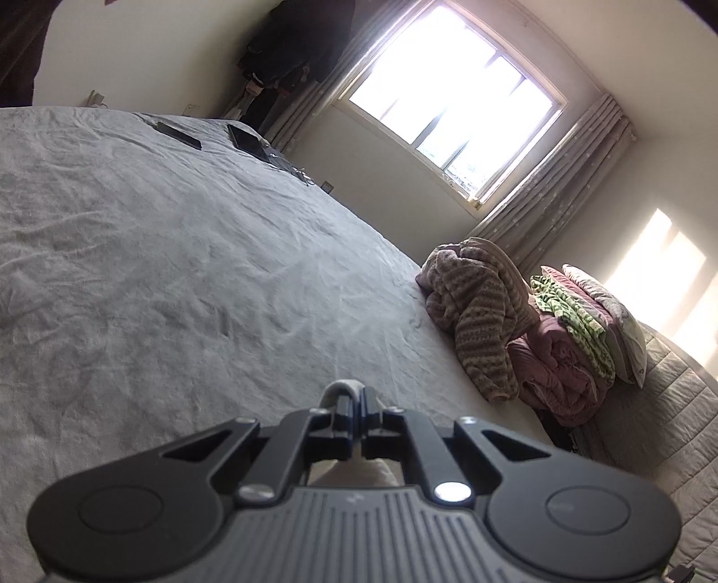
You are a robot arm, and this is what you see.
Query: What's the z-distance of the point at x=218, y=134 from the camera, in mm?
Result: Around 1056 millimetres.
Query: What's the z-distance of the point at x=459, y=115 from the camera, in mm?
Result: Around 2212 millimetres.
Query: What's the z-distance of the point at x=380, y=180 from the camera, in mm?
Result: Around 2356 millimetres.
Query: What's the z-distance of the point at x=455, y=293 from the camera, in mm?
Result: Around 973 millimetres.
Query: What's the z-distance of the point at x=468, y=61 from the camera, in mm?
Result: Around 1978 millimetres.
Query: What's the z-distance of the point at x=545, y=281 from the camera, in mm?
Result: Around 1352 millimetres.
